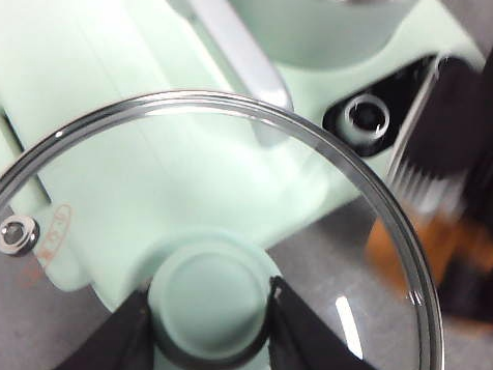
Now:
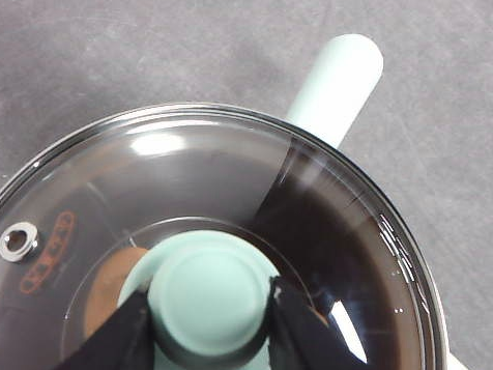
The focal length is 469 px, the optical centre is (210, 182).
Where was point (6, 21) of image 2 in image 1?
out of view
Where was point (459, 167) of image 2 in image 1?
out of view
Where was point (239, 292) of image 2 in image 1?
moved
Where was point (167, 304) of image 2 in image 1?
moved
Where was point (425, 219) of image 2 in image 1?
out of view
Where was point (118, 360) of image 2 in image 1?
on the gripper
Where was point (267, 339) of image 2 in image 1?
on the gripper
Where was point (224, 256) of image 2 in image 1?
moved
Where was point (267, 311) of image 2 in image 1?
on the gripper
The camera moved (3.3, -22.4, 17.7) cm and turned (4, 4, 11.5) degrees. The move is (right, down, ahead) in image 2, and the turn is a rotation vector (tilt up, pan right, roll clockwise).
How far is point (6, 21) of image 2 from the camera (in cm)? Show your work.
Match in image 1: out of view, so can't triangulate
Depth ≈ 36.6 cm
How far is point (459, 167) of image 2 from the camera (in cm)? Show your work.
Match in image 1: out of view, so can't triangulate
Depth ≈ 34.4 cm
